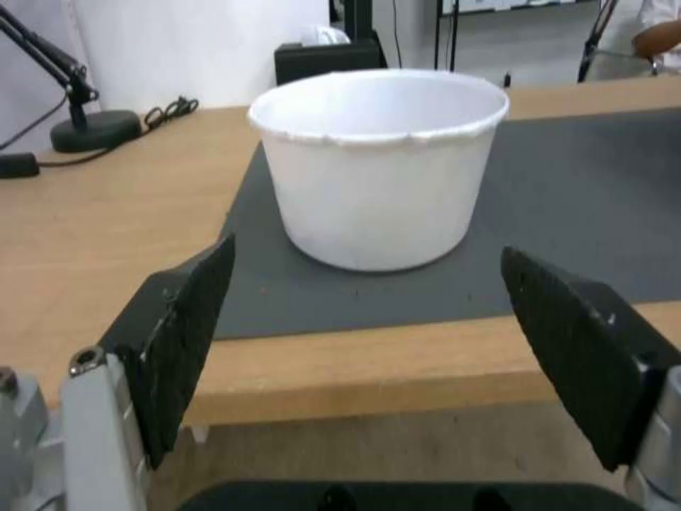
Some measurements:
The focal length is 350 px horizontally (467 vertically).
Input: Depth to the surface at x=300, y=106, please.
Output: Approximately 39.5 centimeters.
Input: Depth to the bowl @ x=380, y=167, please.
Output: Approximately 24.0 centimeters.
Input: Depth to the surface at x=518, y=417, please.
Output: Approximately 109.9 centimeters.
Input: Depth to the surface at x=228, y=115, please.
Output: Approximately 74.2 centimeters.
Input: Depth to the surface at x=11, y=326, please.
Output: Approximately 27.6 centimeters.
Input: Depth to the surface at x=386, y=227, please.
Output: Approximately 26.6 centimeters.
